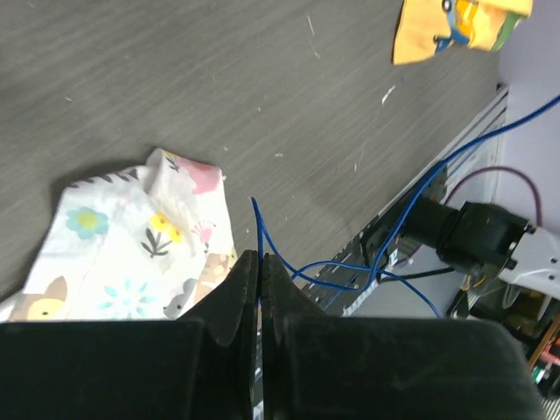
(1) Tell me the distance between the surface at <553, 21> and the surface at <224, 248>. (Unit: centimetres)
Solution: 58.6 cm
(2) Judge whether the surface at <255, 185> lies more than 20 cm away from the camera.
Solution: Yes
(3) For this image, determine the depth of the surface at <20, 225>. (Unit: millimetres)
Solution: 224 mm
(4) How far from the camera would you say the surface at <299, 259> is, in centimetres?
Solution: 43.1 cm
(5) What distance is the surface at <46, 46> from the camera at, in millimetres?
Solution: 203 mm
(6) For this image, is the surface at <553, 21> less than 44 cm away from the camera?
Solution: No
